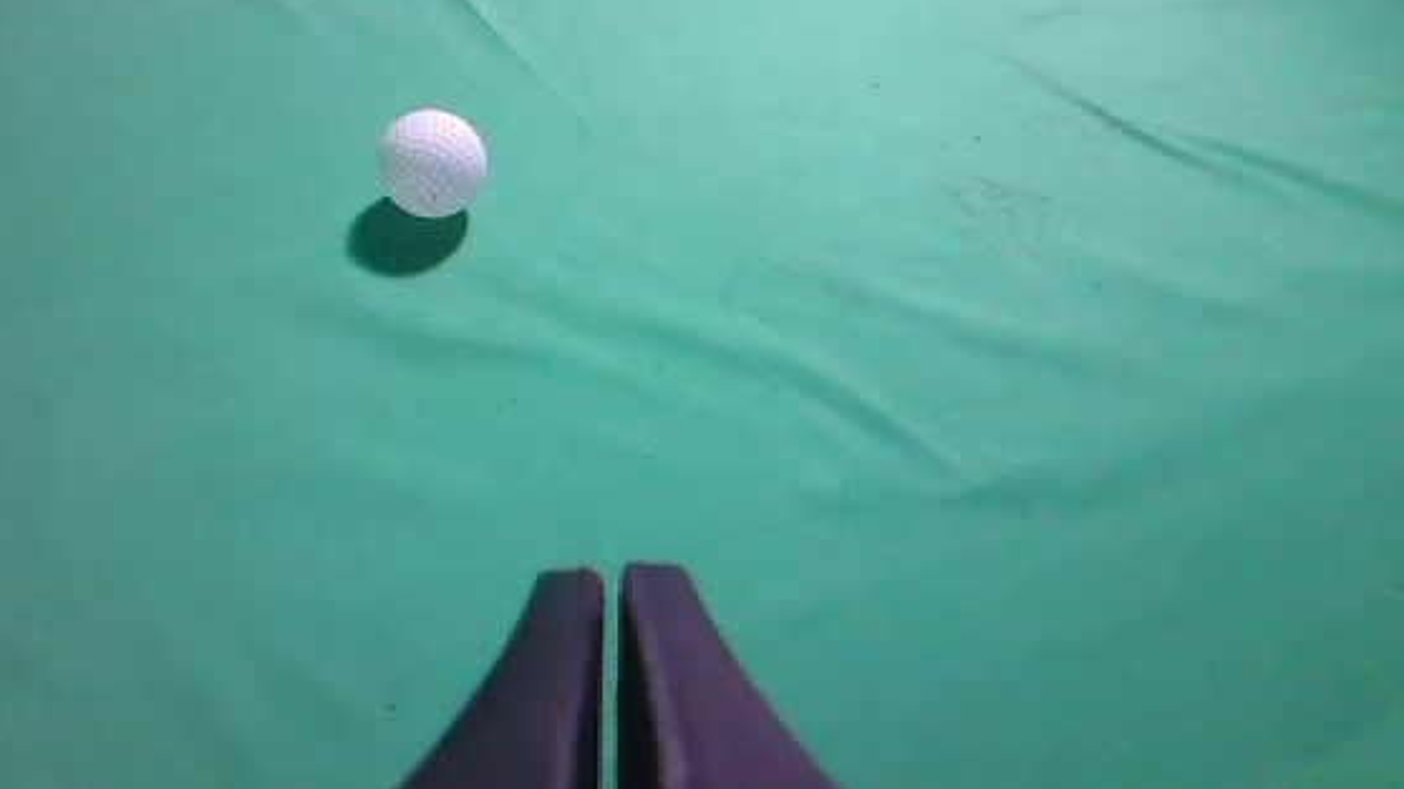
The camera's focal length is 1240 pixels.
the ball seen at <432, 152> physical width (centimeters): 4
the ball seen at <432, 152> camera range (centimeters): 44
